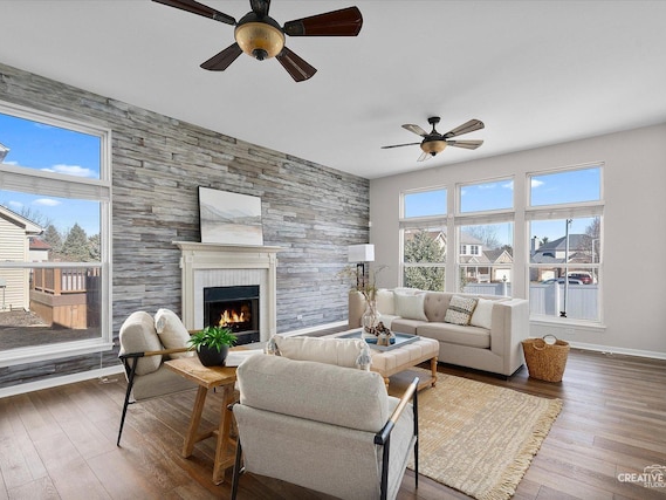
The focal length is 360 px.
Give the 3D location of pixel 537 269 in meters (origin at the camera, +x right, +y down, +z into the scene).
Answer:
(3.22, 0.31, 5.60)

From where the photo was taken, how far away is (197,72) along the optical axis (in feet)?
11.1

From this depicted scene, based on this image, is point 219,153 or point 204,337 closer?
point 204,337

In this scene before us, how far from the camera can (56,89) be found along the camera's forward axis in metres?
3.60

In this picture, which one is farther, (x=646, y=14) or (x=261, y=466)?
(x=646, y=14)

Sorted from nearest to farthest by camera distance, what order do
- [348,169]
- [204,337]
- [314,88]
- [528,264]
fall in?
1. [204,337]
2. [314,88]
3. [528,264]
4. [348,169]

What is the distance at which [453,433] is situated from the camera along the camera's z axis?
2.60 meters

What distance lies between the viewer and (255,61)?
318cm

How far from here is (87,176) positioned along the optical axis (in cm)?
384

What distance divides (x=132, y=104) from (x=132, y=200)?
1.11 m

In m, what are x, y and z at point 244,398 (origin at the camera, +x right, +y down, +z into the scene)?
(-0.41, 0.69, 1.65)

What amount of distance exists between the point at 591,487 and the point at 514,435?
61cm

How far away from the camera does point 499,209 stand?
597 centimetres

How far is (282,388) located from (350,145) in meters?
4.54

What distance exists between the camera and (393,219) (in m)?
7.30

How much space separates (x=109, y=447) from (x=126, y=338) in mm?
716

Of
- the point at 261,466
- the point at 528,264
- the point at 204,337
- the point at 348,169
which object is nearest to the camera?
the point at 261,466

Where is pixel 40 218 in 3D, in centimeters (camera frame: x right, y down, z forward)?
(-296, -32, 359)

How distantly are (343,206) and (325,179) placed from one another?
2.28ft

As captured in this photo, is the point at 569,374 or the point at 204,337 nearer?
the point at 204,337

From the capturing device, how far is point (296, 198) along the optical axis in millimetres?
6069

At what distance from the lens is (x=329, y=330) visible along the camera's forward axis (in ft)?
20.8

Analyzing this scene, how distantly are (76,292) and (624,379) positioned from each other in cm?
589
